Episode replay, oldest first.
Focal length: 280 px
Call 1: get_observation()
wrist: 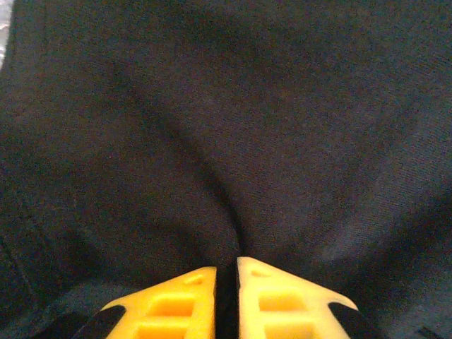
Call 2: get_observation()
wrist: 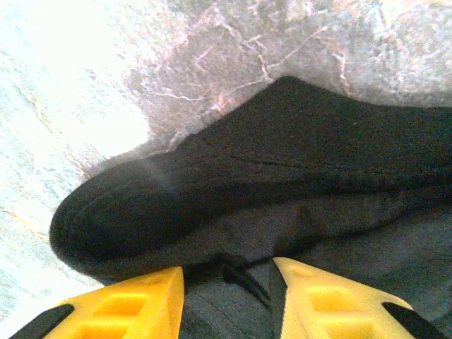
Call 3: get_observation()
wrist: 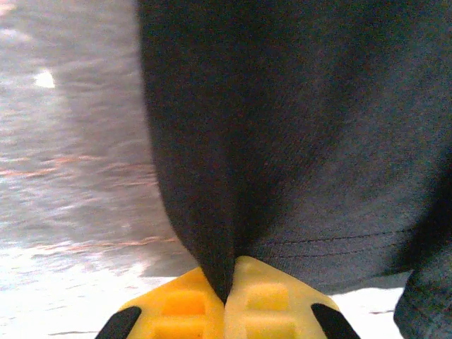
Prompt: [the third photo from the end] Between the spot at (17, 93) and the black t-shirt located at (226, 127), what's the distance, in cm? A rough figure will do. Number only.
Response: 7

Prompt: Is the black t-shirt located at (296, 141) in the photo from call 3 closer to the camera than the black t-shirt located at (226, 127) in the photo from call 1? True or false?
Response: True.

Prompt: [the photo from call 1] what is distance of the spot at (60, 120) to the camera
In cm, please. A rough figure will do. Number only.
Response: 9

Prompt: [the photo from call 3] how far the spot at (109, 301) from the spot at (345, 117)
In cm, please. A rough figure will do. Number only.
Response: 10

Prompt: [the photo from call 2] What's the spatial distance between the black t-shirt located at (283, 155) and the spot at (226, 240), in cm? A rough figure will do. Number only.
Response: 3

